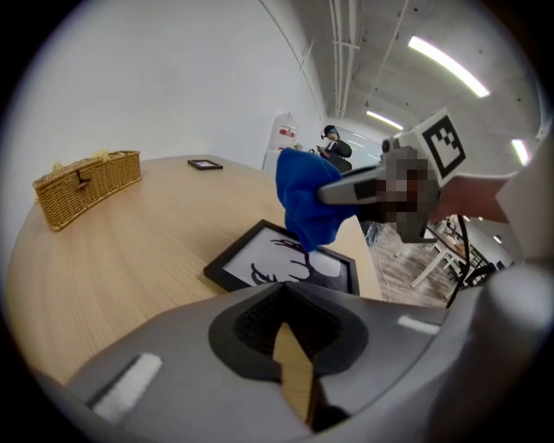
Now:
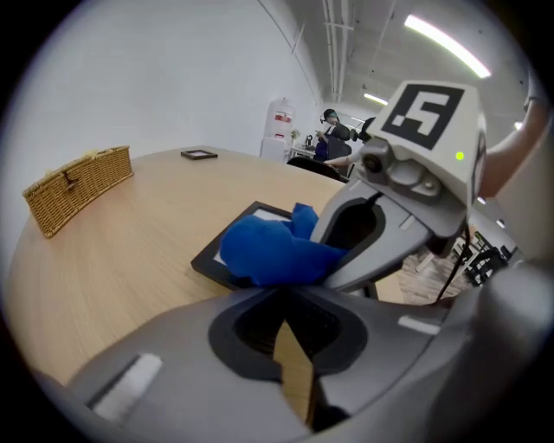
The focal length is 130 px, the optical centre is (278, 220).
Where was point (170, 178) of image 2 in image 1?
[178, 187]
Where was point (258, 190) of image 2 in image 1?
[262, 206]
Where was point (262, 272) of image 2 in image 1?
moved
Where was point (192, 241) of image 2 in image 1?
[202, 252]
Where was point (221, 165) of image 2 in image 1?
[226, 177]
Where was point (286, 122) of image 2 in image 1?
[289, 136]
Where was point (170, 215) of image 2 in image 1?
[180, 225]
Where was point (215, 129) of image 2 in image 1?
[222, 139]
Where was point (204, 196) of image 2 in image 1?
[212, 209]
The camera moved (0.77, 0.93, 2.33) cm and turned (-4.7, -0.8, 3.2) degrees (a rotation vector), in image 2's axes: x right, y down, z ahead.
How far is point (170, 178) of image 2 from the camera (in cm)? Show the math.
Match in image 1: (178, 187)
Lens distortion: too large to triangulate
Depth by eye: about 27.8 cm
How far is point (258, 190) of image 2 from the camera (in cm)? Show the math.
Match in image 1: (262, 206)
Lens distortion: small
Without the rotation = (262, 206) rotated by (4.7, 0.8, -3.2) degrees = (263, 196)
Shift in y = 196 - 190 = 6 px, too small to triangulate
Depth by eye: about 30.5 cm
